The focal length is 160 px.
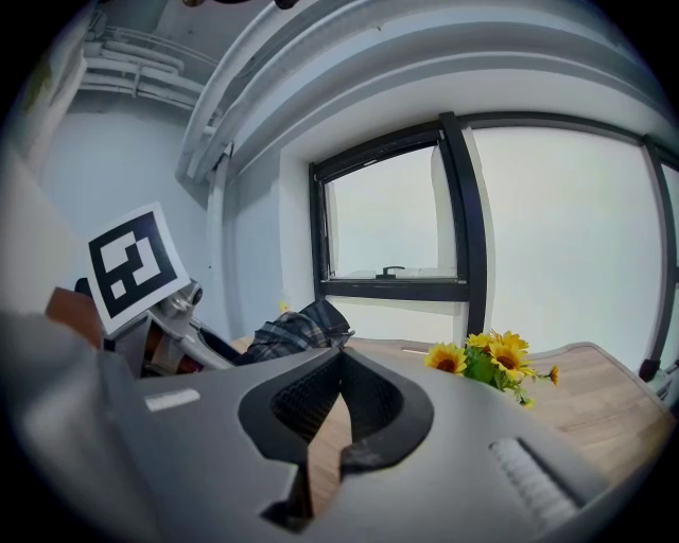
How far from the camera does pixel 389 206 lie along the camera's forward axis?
2.742 ft

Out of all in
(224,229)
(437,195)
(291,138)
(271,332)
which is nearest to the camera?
(271,332)

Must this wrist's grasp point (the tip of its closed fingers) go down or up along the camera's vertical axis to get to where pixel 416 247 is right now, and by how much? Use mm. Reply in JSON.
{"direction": "up", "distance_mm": 161}

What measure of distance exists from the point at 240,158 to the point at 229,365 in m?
1.616

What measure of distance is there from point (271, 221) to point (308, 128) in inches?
22.15

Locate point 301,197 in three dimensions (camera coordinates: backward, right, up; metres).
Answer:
(-0.977, -0.251, 0.460)

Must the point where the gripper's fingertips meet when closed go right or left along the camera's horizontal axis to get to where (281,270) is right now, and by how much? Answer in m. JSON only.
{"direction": "left", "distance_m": 0.317}

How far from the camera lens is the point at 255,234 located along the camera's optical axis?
101.5cm

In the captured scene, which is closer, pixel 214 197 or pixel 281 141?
pixel 281 141

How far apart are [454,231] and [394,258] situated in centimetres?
33.7

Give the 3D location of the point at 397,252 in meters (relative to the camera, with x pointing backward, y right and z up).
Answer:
(-0.844, 0.310, 0.085)

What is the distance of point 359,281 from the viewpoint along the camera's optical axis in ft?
3.079

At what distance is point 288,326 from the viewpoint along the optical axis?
153mm

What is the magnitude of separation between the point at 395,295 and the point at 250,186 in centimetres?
126.5

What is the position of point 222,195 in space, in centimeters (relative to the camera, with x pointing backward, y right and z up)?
(-104.1, -94.0, 57.9)

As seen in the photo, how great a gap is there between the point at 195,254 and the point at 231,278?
0.436 m

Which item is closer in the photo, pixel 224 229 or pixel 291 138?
pixel 291 138

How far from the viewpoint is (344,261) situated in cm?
104.5

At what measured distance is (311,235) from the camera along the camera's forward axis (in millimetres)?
1050

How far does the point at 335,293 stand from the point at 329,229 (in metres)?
0.431

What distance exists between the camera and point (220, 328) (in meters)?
1.047

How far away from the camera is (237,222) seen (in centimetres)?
122.0

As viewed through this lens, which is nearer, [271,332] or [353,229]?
[271,332]

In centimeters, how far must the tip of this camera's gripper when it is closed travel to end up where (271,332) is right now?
7.6

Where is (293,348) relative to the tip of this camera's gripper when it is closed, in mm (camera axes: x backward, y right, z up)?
(-31, -37, -22)

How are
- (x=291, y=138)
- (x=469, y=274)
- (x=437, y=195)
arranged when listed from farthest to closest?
(x=291, y=138), (x=437, y=195), (x=469, y=274)

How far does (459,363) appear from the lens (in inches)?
7.58
